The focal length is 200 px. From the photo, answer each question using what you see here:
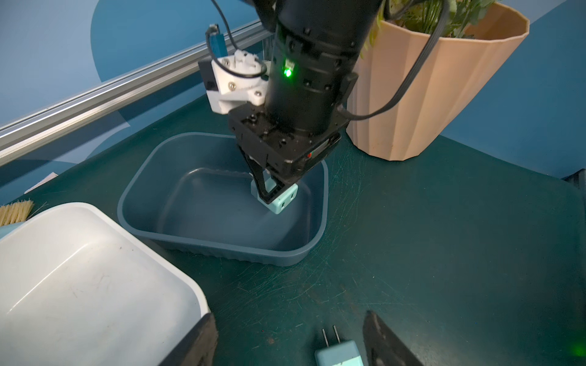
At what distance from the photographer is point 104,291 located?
0.24 m

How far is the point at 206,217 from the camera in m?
0.29

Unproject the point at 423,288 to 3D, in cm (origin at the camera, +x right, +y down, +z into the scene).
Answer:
(16.3, 10.5, 24.8)

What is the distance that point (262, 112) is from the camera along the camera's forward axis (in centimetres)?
16.5

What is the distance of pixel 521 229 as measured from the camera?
0.963ft

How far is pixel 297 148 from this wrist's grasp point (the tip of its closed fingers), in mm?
96

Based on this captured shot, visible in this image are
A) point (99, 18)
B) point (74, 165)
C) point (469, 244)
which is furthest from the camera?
point (74, 165)

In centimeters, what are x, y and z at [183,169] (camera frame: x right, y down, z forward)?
(-16.7, -3.9, 32.2)

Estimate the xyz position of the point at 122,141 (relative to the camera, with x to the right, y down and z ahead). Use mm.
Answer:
(-308, -94, 379)

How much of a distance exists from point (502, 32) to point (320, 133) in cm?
30.6

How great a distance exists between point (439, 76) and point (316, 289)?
270mm

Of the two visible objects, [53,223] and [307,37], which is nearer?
[307,37]

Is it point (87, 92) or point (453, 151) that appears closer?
point (87, 92)

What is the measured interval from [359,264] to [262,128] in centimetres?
20.1

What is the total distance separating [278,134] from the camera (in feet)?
0.50

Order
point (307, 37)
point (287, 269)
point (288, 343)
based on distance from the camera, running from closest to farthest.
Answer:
1. point (307, 37)
2. point (288, 343)
3. point (287, 269)

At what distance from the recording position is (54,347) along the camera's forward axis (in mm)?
208

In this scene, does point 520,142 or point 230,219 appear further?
point 520,142

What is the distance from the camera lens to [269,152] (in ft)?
0.48

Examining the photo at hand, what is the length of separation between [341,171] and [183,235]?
25.2 centimetres

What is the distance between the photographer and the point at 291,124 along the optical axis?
151 millimetres

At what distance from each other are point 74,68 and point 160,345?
38.8 cm

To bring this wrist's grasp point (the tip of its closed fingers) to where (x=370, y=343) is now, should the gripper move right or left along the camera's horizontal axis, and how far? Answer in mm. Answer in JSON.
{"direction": "right", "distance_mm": 32}

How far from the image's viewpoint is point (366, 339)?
85 mm

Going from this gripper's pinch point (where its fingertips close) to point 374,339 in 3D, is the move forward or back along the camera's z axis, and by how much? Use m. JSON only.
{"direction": "back", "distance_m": 0.019}

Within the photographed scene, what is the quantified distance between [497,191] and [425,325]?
25.3 centimetres

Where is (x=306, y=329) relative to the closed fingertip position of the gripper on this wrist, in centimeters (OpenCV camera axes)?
(1.8, 8.6, 12.8)
